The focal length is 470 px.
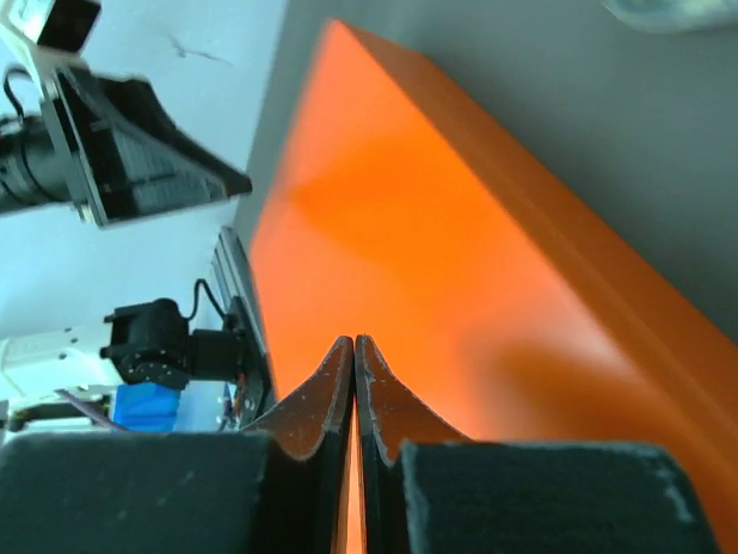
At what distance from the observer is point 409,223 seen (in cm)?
19.7

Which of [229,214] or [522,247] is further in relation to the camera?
[229,214]

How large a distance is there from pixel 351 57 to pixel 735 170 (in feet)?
0.634

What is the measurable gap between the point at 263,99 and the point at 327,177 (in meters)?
0.542

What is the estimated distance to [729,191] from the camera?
6.10 inches

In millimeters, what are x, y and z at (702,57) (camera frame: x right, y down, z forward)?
(119, -78, 167)

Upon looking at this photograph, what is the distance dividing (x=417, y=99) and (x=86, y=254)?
736 millimetres

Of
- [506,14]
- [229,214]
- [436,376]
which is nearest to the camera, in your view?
[436,376]

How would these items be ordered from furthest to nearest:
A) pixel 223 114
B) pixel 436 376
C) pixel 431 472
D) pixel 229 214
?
1. pixel 229 214
2. pixel 223 114
3. pixel 436 376
4. pixel 431 472

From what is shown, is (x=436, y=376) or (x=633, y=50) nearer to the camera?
(x=436, y=376)

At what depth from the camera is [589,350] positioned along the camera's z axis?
0.119 meters

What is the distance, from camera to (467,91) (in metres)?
0.279

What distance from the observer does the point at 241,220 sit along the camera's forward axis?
2.345 ft

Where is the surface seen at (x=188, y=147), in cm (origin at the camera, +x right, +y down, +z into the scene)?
(-13.4, -9.6, 34.6)

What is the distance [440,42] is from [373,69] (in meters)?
0.095

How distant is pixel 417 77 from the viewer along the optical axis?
0.831 feet

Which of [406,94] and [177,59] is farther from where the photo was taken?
[177,59]

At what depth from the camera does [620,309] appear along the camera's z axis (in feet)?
0.405

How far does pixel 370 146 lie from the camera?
233mm

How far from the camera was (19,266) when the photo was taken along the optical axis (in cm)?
73.0

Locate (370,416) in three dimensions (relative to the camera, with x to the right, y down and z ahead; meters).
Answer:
(0.000, 0.025, 0.084)

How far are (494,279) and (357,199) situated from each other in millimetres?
108

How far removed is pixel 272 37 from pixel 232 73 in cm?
8.2
